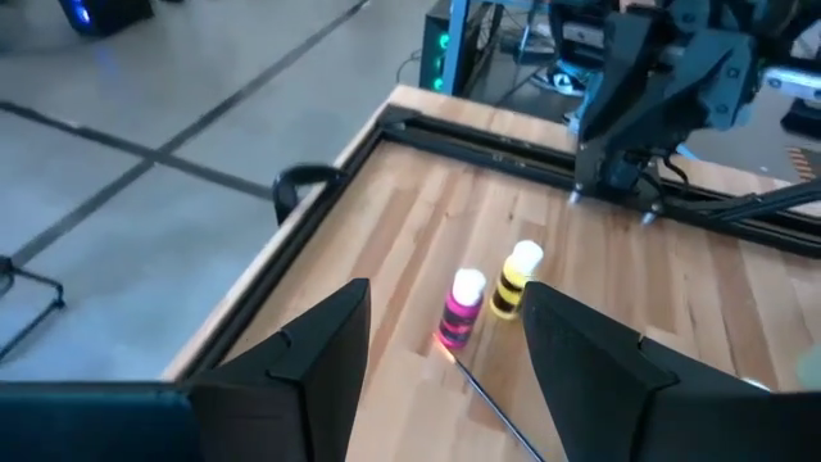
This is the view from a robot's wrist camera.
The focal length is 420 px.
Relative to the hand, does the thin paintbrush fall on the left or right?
Right
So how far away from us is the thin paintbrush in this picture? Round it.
~15 in
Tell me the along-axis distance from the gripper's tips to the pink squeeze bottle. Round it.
~9 in
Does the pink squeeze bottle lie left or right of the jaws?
Right
